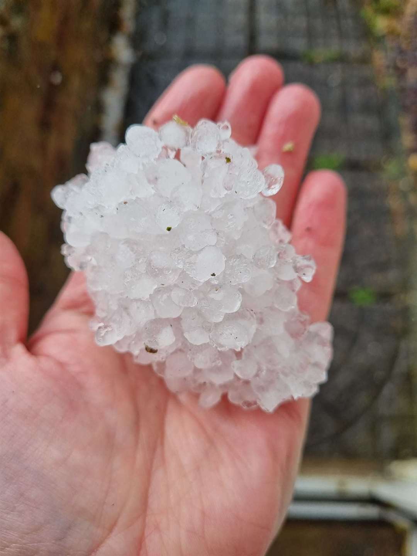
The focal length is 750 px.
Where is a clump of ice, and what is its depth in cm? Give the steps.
Pixel: (194, 266)
Edge pixels: (108, 144), (288, 397)
Size in pixels = sqrt((288 - 108)**2 + (397 - 144)**2) = 310 px
True size ~ 8.8 cm
Distance = focal length * true size / size in pixels = 750 * 8.8 / 310 = 21.3 cm
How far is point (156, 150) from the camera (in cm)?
21.3
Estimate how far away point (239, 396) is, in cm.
22.1
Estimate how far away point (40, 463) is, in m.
0.200
